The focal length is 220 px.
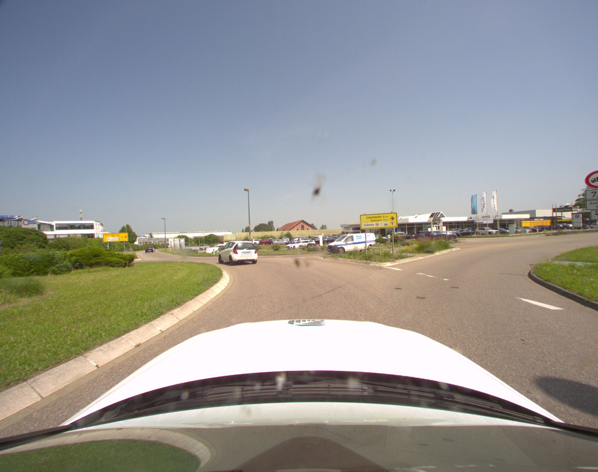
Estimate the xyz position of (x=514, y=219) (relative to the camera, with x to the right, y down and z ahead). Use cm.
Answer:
(5690, -412, 6017)

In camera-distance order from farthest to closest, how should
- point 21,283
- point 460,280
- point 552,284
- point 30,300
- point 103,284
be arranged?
point 460,280 > point 103,284 > point 552,284 > point 21,283 > point 30,300

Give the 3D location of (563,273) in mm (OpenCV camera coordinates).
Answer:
(8695, 1289, 7481)

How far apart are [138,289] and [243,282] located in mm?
2952

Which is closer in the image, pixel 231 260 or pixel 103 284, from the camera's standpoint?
pixel 103 284

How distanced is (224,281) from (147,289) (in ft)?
7.31

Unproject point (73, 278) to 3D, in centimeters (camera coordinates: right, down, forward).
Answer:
(-879, 167, 857)

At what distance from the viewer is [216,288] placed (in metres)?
6.49

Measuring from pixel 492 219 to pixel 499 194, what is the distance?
2423cm

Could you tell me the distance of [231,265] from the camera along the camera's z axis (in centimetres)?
1384

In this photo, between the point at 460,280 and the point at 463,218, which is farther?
the point at 463,218

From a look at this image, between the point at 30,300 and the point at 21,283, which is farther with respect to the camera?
the point at 21,283

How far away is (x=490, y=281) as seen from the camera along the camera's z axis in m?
7.29

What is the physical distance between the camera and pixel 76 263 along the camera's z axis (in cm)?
1193

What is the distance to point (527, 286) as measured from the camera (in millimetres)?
6481

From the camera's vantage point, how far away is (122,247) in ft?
225

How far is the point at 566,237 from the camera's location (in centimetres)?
3111

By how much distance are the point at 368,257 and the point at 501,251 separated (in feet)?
36.4

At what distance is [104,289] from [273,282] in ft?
15.8

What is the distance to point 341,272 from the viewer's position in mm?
9920

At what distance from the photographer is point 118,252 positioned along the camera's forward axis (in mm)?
13864

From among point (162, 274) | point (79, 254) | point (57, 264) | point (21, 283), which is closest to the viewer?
point (21, 283)

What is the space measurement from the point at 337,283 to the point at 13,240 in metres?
46.6
